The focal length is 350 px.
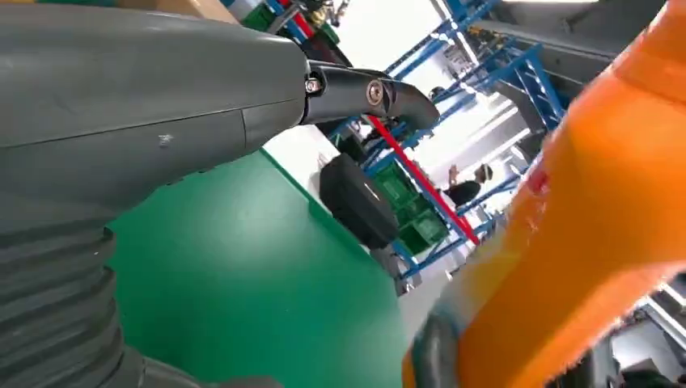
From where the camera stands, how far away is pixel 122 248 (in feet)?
1.217

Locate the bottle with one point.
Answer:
(582, 203)
